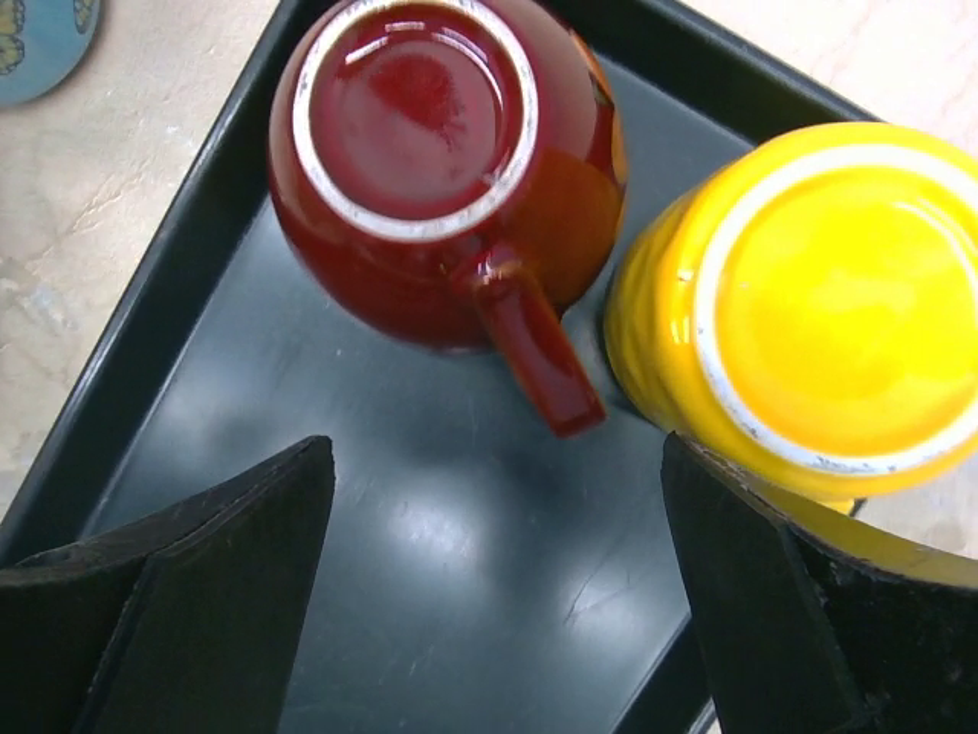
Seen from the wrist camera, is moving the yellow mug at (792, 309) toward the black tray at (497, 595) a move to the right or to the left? Left.
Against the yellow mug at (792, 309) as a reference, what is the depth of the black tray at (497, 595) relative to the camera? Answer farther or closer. Farther.
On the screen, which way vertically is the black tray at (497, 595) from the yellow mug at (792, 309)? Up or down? Down.
